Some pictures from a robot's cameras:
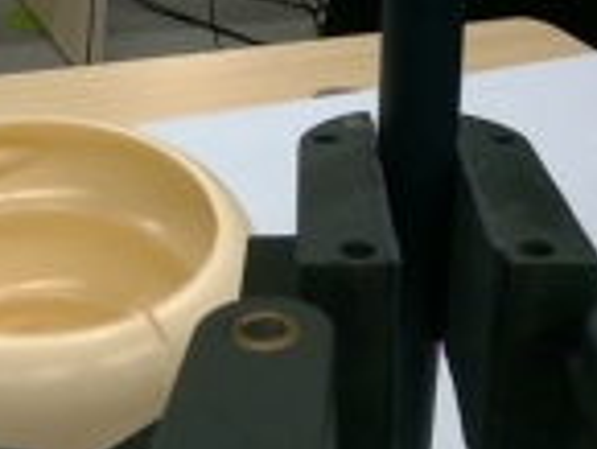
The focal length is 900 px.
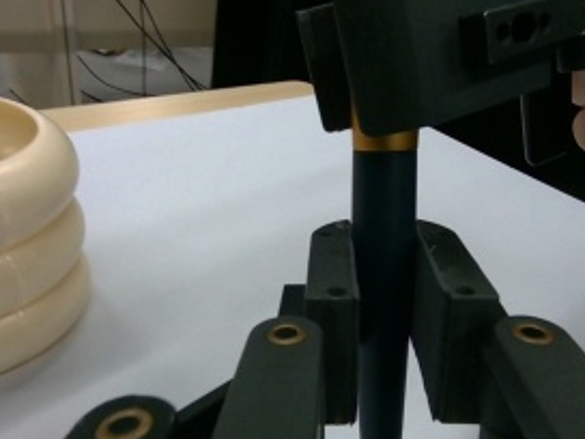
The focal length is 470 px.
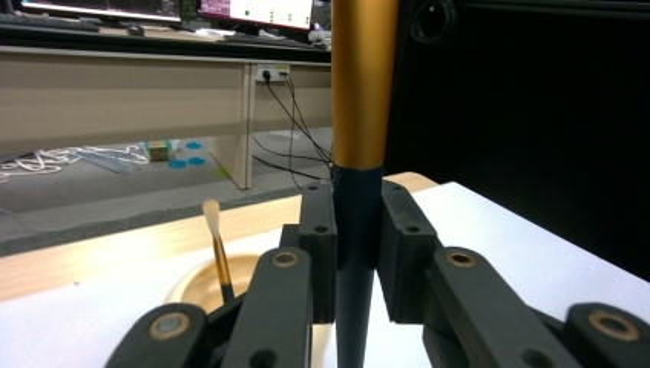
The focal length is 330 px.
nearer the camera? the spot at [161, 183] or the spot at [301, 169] spot at [161, 183]
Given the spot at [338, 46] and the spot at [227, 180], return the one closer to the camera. spot at [338, 46]
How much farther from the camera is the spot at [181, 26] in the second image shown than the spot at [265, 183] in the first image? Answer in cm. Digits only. 136.0
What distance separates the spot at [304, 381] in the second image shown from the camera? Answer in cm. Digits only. 6.0
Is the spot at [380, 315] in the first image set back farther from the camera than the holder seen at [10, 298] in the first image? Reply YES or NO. NO
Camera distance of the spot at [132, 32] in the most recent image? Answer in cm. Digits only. 114.1
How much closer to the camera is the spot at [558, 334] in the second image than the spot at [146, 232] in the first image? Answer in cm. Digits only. 17.9
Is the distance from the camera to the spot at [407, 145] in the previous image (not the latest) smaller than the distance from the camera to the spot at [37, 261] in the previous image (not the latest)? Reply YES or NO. YES
